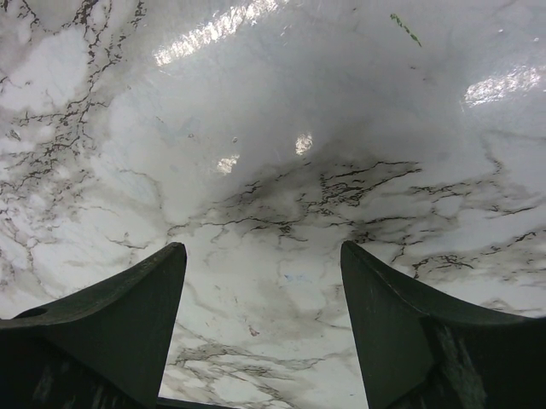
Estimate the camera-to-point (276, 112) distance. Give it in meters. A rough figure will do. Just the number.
0.13
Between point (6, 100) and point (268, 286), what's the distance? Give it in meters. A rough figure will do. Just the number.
0.17
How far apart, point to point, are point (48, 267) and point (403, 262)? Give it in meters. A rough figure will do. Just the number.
0.26
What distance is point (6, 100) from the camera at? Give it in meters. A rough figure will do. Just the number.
0.17
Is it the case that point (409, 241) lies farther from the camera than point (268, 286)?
No.
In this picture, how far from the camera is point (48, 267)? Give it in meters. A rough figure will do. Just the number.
0.26
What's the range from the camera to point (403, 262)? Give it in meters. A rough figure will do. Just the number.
0.15
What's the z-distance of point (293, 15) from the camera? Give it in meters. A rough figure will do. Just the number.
0.11
